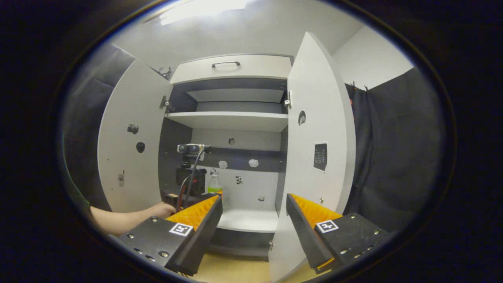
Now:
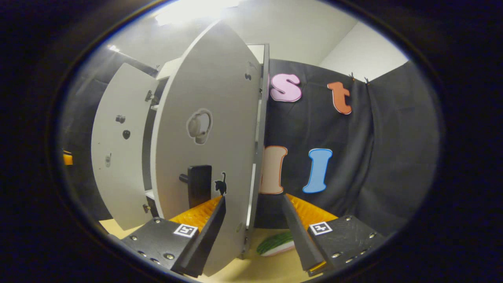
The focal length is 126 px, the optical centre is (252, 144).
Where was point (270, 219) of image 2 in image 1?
hidden
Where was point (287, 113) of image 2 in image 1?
hidden
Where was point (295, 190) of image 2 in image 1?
hidden
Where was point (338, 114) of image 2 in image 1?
hidden
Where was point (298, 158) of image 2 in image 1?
hidden
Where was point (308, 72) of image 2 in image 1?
hidden
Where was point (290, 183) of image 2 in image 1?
hidden
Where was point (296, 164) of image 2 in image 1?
hidden
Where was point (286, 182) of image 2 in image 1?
hidden
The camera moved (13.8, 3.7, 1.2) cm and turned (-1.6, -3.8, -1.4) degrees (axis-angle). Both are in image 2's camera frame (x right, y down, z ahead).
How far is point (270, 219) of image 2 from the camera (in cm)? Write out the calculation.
Same point in image 1: hidden, so can't triangulate
Depth ≈ 68.8 cm
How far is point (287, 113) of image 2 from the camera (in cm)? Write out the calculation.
Same point in image 1: hidden, so can't triangulate
Depth ≈ 64.6 cm
